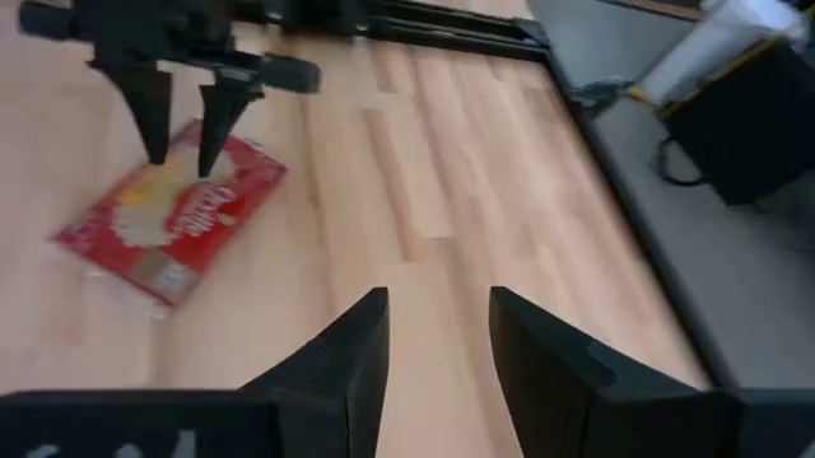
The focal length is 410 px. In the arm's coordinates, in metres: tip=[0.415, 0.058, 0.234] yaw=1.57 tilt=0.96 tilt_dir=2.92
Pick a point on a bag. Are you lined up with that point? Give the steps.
Bag: at (172, 216)
Where the gripper would land if it went straight down: (321, 425)
Error right in the picture ≈ -0.140 m
Error up in the picture ≈ 0.148 m
Picture right, in the arm's axes = (cos(yaw), sin(yaw)) = (cos(1.57), sin(1.57)) = (0.001, 1.000)
Picture up, in the arm's axes = (-sin(yaw), cos(yaw)) = (-1.000, 0.001)
Move = error right * picture right + error up * picture up = -0.140 * (0.001, 1.000) + 0.148 * (-1.000, 0.001) = (-0.148, -0.140) m
Goal = tip + move = (0.415, 0.058) + (-0.148, -0.140) = (0.267, -0.082) m
Distance to move = sqrt((-0.148)^2 + (-0.140)^2) = 0.204 m
Lined up (within 0.02 m)? 0.204 >= 0.02, so no
